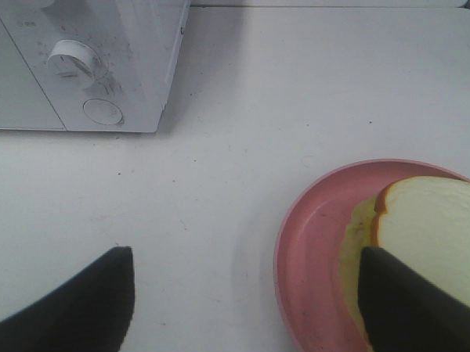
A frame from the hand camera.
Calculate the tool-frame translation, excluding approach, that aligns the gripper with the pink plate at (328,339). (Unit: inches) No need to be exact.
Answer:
right by 2; down by 6
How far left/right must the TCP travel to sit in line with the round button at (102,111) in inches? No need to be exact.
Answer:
left by 5
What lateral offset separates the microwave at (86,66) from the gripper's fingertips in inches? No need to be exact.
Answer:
left by 5
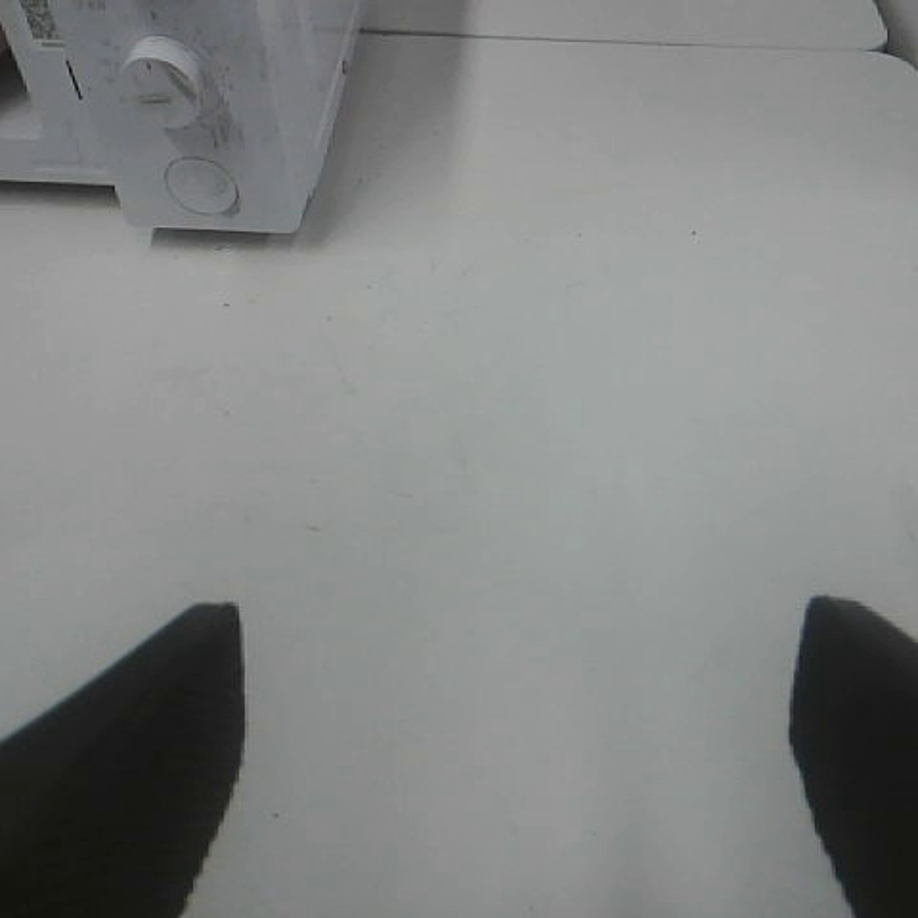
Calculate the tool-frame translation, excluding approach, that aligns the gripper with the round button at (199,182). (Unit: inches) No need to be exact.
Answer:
left by 6; up by 0
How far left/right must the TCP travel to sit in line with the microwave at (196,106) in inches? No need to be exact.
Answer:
left by 6
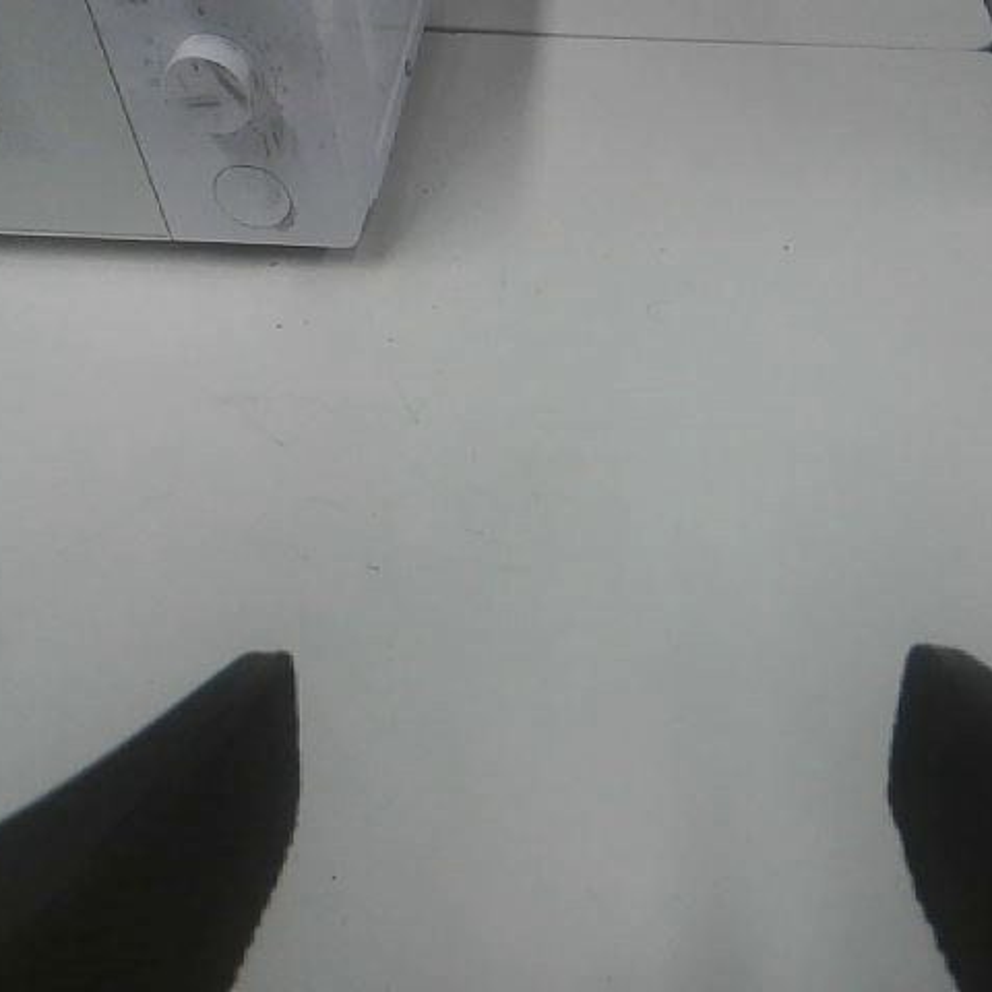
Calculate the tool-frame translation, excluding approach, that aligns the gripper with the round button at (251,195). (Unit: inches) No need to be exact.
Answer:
left by 6; up by 0
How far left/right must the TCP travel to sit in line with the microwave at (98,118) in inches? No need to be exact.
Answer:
left by 8
